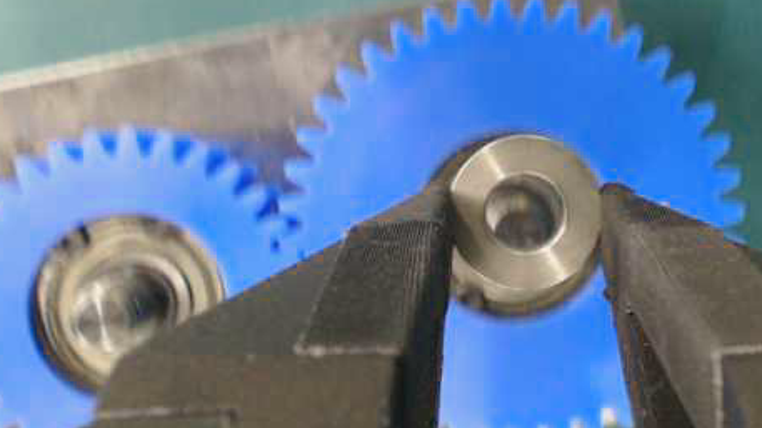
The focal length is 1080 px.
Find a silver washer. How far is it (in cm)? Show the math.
Location: (125, 277)
Endpoints: (40, 342), (189, 235)
Apparent size = sqrt((189 - 40)^2 + (342 - 235)^2) = 183 px
True size ≈ 3.2 cm
Distance = focal length * true size / apparent size = 1080 * 3.2 / 183 = 18.9 cm
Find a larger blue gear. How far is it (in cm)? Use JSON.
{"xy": [504, 72], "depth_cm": 19.2}
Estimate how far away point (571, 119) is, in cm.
19.3
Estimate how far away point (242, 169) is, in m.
0.192
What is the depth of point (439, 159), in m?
0.192
